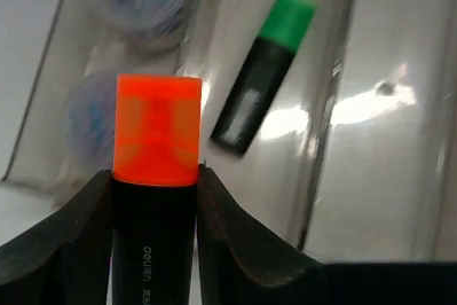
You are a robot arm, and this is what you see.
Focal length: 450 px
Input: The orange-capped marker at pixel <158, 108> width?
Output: About 2.5 cm across.
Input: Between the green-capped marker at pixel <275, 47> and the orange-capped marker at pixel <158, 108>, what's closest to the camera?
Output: Pretty sure it's the orange-capped marker.
